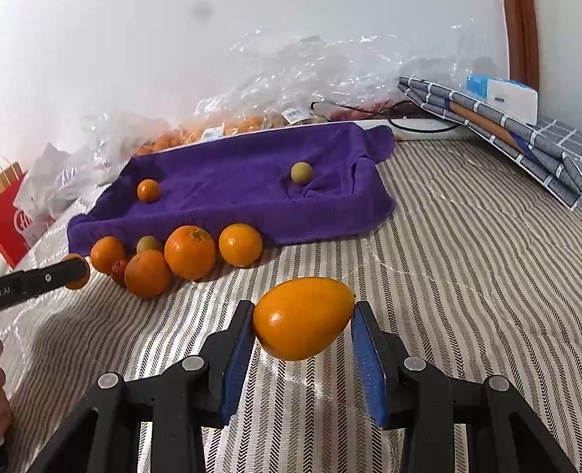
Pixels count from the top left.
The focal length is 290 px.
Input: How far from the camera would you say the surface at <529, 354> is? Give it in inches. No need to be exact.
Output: 4 inches.
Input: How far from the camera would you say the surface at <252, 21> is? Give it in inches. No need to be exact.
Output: 18 inches.
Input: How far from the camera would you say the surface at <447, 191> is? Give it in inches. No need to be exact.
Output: 10 inches.
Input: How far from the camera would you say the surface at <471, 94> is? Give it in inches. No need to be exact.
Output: 15 inches.
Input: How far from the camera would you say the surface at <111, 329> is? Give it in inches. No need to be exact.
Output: 8 inches.
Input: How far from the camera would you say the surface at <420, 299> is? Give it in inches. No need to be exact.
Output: 7 inches.
